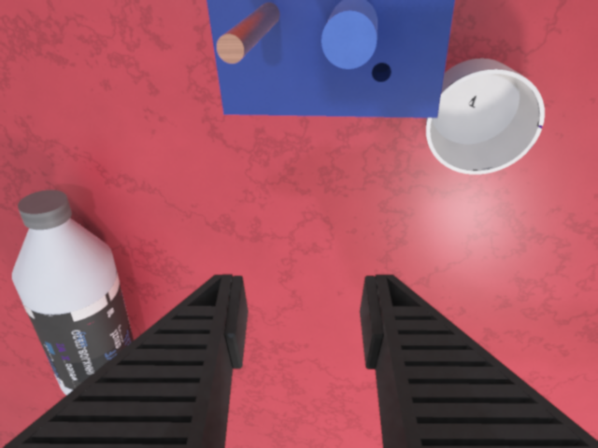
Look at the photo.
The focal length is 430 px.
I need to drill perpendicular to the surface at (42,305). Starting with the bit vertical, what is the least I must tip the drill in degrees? 4 deg
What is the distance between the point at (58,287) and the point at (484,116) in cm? 29.7 cm
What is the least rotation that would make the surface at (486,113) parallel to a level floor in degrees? 0 deg
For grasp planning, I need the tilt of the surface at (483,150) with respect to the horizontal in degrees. 84 deg
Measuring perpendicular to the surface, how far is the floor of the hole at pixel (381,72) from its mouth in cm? 1.4 cm
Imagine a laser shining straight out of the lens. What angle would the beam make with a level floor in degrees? 53 deg
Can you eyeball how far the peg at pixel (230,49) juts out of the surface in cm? 5.4 cm
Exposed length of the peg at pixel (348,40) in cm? 2.8 cm
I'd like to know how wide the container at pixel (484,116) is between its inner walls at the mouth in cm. 5.2 cm
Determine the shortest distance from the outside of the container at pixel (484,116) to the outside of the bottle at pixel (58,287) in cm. 23.8 cm
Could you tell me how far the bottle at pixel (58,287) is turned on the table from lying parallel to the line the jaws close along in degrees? 86 deg
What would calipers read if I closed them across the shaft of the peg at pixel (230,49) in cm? 0.8 cm
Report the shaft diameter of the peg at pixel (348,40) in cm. 1.8 cm
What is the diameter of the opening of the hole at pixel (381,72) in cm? 0.8 cm
